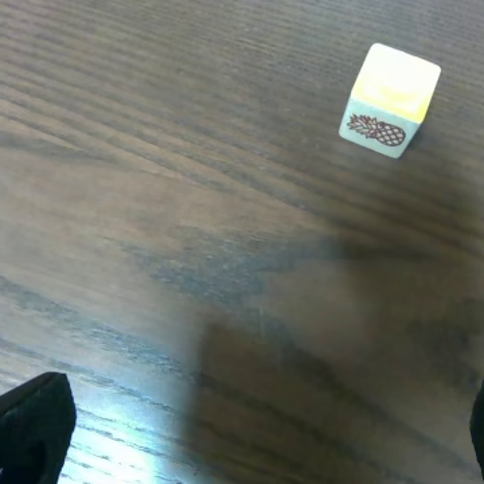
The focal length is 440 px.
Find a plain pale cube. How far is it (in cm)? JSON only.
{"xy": [395, 81], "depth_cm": 17.1}
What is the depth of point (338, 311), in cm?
17.5
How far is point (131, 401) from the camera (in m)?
0.16
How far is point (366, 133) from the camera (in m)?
0.19
